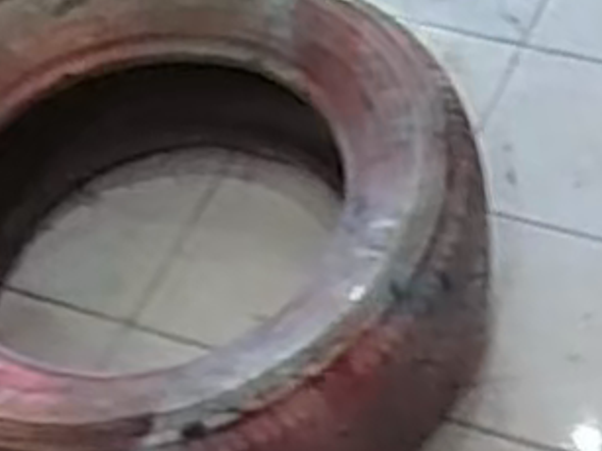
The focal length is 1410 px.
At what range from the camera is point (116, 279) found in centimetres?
171.9

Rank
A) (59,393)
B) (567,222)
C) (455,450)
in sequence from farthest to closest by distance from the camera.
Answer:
(567,222), (455,450), (59,393)

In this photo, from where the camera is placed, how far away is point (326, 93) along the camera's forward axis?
1.591m

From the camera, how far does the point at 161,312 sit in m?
1.713

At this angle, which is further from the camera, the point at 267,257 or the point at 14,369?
the point at 267,257

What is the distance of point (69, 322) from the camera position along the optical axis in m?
1.697

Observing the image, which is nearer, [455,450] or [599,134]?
[455,450]

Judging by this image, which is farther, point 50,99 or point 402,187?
point 50,99

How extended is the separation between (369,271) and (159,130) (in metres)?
0.462

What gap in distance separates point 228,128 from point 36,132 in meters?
0.239

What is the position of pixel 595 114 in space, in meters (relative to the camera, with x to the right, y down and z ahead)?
(0.379, -0.143, 1.796)

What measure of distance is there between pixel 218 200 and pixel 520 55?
0.464 metres

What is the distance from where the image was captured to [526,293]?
5.410 feet

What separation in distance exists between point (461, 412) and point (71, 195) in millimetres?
562

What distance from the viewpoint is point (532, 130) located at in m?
1.817

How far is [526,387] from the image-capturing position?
5.160 feet

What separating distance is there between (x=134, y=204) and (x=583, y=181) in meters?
0.555

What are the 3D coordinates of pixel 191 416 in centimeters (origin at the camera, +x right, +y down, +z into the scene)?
(-10.0, 17.5, 131.7)

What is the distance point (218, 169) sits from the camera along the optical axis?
178.1 cm

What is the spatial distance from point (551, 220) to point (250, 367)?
53.2 centimetres

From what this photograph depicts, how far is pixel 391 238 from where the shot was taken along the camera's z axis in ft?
4.639

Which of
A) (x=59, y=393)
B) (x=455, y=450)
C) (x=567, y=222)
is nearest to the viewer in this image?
(x=59, y=393)

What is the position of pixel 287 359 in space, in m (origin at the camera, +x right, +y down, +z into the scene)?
(-0.012, 0.126, 1.339)
